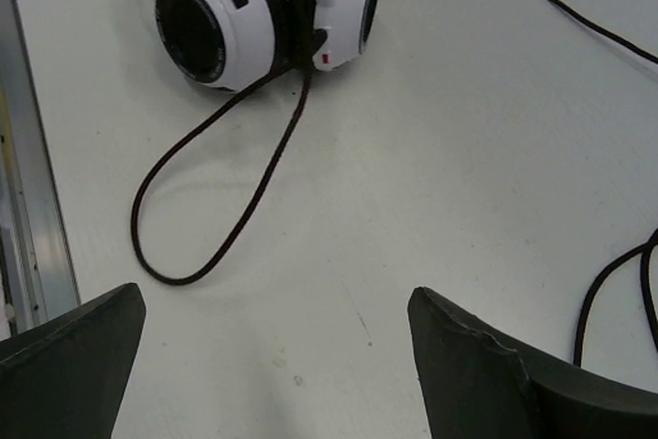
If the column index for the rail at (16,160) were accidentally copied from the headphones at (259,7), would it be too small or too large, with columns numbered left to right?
too large
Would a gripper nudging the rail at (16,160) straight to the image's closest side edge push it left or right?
left
